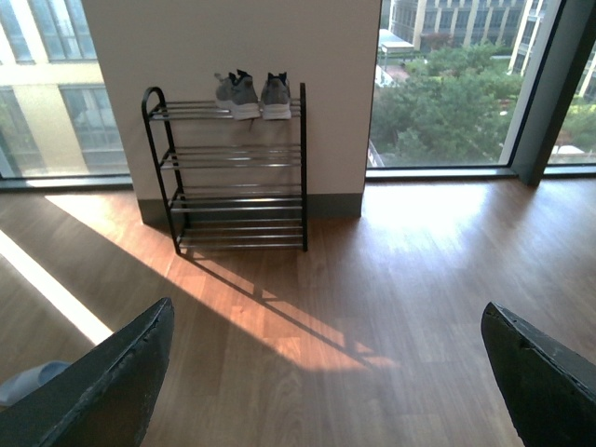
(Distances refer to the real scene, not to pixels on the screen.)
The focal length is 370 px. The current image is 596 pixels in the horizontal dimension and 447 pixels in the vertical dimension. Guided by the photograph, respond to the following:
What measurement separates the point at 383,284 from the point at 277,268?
1.163ft

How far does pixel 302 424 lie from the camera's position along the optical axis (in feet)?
2.678

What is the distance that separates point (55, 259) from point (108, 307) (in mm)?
390

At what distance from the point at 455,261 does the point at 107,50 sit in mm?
1339

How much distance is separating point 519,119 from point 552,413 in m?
2.000

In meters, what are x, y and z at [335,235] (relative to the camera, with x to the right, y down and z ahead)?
(0.144, 0.028, 1.433)

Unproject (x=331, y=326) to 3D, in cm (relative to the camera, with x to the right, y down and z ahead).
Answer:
(9.2, 27.7, 104.1)

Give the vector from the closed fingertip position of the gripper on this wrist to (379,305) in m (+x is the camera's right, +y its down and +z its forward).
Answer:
(0.234, 0.210, 1.004)

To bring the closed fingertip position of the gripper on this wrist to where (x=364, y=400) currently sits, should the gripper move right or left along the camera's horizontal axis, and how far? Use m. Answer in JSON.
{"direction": "right", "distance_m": 0.146}

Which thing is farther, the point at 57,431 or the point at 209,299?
the point at 209,299

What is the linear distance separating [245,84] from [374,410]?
3.123 feet

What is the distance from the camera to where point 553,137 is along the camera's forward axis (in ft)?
5.340

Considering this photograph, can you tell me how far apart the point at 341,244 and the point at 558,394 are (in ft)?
4.285

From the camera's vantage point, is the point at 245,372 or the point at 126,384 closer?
the point at 126,384

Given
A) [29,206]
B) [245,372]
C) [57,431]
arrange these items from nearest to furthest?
[57,431]
[245,372]
[29,206]

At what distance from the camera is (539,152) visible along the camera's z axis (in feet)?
5.468

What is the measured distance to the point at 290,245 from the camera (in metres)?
1.373

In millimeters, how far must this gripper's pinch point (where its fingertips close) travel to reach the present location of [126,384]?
51

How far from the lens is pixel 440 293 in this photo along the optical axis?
114.1 centimetres

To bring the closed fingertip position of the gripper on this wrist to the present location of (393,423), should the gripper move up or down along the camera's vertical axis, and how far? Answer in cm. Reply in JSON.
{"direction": "down", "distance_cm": 40.9}

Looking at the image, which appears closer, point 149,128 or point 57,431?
point 57,431

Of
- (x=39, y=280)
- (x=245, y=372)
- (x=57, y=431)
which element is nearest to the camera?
(x=57, y=431)

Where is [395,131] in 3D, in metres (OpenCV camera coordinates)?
(0.462, -0.459, 1.765)

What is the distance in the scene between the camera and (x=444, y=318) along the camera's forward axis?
41.47 inches

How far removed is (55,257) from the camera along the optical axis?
133.2 cm

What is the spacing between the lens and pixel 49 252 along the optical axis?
1356 millimetres

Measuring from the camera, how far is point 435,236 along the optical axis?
4.634ft
